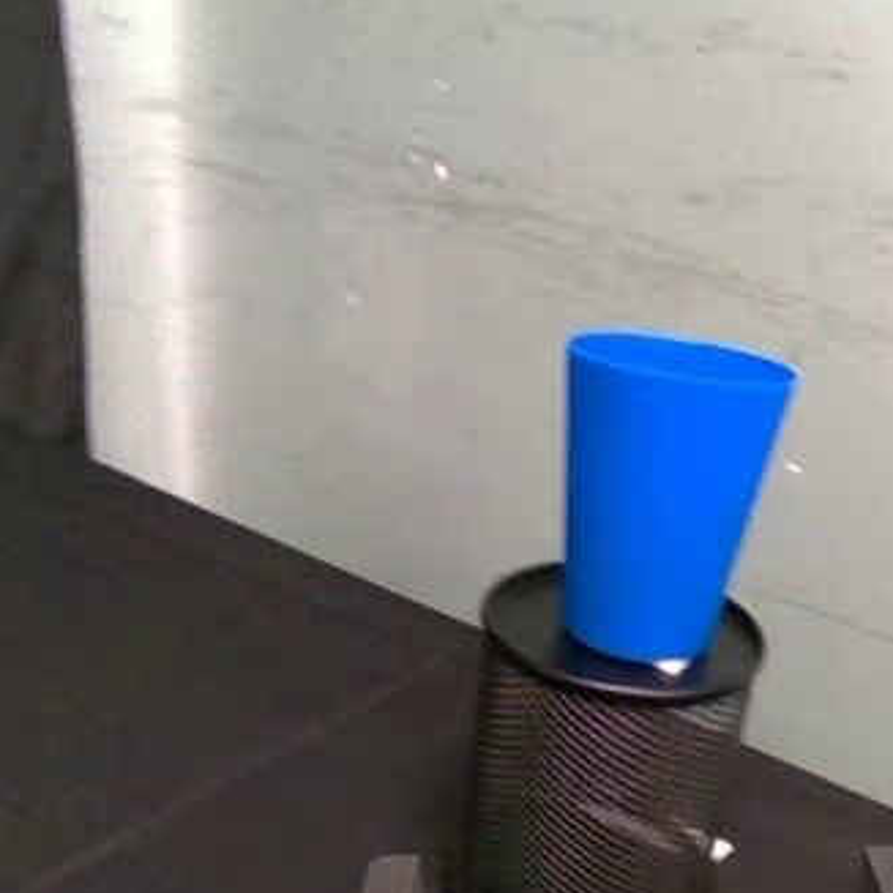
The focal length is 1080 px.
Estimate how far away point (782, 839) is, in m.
0.389
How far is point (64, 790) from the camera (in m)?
0.363
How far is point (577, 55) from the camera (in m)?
0.719
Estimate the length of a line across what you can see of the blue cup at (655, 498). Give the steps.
True span ≈ 9.9 cm
Opposite edges: (623, 660), (687, 339)
Apparent span = √((687 - 623)² + (660 - 339)²) = 327 px
